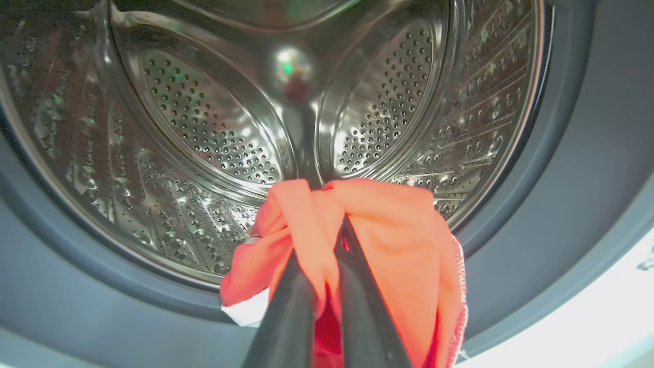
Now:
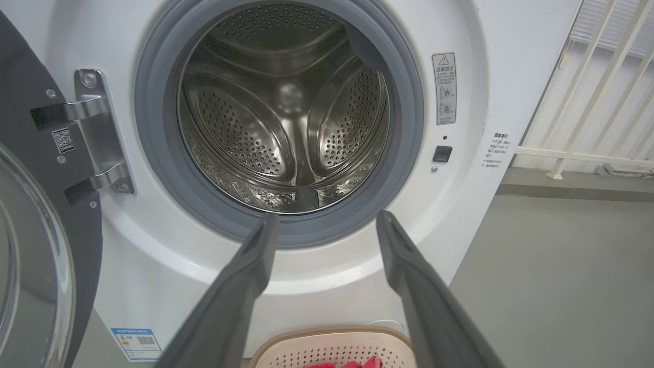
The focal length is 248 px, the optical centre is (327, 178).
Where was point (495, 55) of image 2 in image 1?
out of view
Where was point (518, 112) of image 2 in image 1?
out of view
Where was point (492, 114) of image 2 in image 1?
out of view
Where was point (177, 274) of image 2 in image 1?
out of view
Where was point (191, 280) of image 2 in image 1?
out of view
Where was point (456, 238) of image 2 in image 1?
out of view
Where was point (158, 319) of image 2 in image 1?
out of view
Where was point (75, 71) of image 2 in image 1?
out of view
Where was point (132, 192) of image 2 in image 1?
out of view
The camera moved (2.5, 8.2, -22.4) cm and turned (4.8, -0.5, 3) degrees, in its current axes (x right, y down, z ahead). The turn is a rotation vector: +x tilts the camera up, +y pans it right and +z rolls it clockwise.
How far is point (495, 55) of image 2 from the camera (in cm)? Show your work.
Same point in image 1: out of view, so can't triangulate
Depth by eye ≈ 25.5 cm
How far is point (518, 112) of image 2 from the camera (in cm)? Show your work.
Same point in image 1: out of view, so can't triangulate
Depth by eye ≈ 29.0 cm
